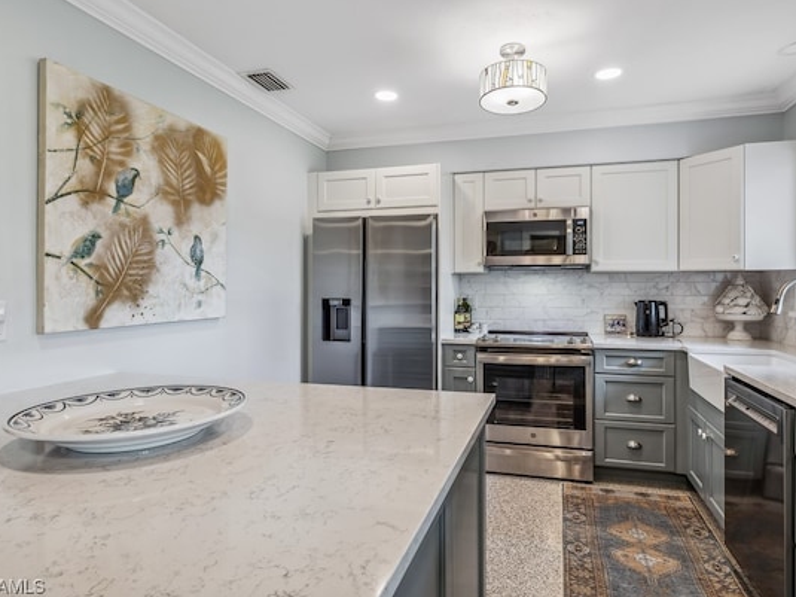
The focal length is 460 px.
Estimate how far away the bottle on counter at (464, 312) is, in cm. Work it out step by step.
Opposite edges: (463, 296), (463, 332)
Actual size ~ 29.3 cm
Apparent size = 332 - 296 = 36 px
Distance = focal length * actual size / apparent size = 460 * 29.3 / 36 = 374.4 cm
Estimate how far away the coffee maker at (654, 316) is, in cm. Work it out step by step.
Opposite edges: (651, 299), (651, 337)
Actual size ~ 27.8 cm
Apparent size = 337 - 299 = 38 px
Distance = focal length * actual size / apparent size = 460 * 27.8 / 38 = 336.5 cm
